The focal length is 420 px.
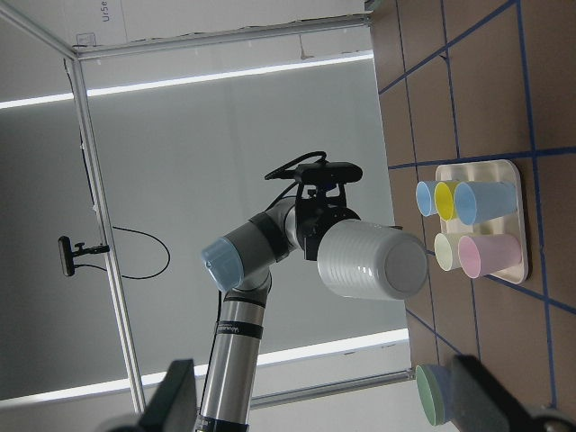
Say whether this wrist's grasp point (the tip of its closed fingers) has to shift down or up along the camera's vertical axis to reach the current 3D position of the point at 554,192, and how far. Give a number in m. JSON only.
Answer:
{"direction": "up", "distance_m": 0.093}

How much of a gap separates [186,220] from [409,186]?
150.0 cm

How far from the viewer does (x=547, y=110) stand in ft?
2.00

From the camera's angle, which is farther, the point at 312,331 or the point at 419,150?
the point at 312,331

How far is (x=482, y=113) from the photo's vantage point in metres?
0.78

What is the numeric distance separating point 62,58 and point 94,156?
29.3 centimetres

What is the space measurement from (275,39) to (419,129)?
544mm

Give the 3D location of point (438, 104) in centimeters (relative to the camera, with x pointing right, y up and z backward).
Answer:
(33.5, 25.1, -94.3)

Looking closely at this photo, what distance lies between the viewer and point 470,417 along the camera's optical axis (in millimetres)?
131

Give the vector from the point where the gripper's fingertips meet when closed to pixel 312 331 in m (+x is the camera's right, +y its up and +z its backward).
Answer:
(0.120, -0.611, -2.261)

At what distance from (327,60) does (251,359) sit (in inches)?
76.73

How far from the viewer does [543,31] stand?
1.942ft

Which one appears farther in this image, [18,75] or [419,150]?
[18,75]

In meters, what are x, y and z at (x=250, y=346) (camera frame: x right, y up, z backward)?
(-0.066, -0.217, -0.699)

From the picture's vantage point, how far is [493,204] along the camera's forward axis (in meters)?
0.70

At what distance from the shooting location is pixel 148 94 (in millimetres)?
2299

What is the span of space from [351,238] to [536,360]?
1.630ft

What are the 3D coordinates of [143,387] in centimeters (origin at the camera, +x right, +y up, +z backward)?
(-48.2, -56.5, -137.7)

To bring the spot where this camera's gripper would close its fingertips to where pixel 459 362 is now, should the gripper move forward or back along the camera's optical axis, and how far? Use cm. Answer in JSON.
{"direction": "back", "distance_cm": 2.2}

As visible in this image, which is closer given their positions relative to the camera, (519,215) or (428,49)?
(519,215)

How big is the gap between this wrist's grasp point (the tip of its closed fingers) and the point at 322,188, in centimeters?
42.2

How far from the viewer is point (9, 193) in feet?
7.69

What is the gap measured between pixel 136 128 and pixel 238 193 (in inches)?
26.31

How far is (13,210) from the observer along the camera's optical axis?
235.6 centimetres

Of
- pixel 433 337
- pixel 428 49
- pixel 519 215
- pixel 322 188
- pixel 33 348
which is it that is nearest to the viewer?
pixel 322 188

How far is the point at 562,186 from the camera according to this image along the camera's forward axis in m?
0.61

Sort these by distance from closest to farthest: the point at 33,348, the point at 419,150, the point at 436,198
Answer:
1. the point at 436,198
2. the point at 419,150
3. the point at 33,348
